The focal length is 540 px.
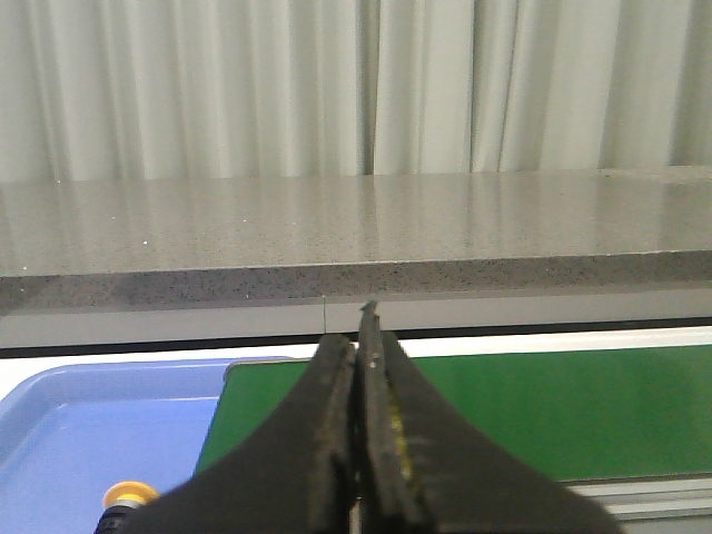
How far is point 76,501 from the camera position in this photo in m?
0.389

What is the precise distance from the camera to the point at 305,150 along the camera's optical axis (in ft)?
3.840

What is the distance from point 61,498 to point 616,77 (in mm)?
1229

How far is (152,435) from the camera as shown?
1.510 feet

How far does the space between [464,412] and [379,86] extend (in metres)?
0.891

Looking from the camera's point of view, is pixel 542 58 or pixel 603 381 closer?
pixel 603 381

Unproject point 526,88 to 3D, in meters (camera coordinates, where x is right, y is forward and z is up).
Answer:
(0.362, 1.169, 0.328)

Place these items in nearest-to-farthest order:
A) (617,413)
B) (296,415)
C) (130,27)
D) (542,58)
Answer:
(296,415)
(617,413)
(130,27)
(542,58)

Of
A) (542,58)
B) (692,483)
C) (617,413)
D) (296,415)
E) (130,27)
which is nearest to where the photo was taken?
(296,415)

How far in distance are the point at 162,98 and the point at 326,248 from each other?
0.665m

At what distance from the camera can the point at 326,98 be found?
115.1 centimetres

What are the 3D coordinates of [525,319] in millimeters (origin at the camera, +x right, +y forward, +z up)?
(196, 634, -90)

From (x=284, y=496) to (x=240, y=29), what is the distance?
3.777 feet

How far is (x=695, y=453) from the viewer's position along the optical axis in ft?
1.061

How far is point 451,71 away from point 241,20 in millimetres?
437

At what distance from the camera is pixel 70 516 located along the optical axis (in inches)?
14.74

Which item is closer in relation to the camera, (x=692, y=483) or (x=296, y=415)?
(x=296, y=415)

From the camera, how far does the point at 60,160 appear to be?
1.146m

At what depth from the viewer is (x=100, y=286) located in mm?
592

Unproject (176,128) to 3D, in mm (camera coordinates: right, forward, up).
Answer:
(-380, 1153, 239)

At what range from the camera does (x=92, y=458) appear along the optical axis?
1.421 feet

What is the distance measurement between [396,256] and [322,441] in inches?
21.73

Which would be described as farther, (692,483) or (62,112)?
(62,112)
